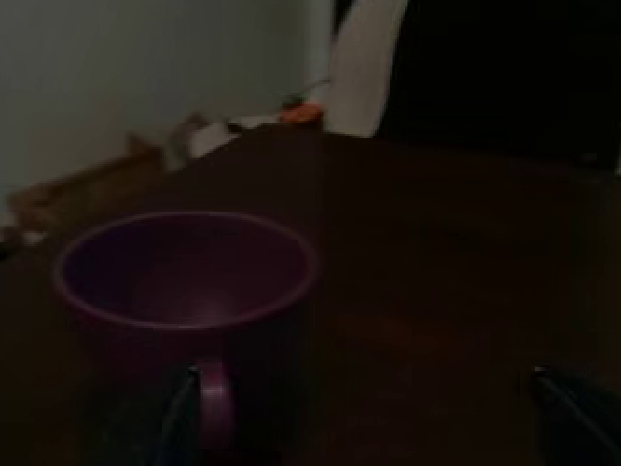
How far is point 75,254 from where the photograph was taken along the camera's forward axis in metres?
0.266

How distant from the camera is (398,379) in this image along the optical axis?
312mm

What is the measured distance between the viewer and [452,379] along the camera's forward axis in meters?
0.314

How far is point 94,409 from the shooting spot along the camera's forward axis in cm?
27.8

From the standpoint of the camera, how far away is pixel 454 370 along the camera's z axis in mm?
320

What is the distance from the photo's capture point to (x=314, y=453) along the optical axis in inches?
10.50

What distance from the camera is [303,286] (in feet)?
0.828

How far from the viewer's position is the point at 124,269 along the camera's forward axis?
11.57 inches
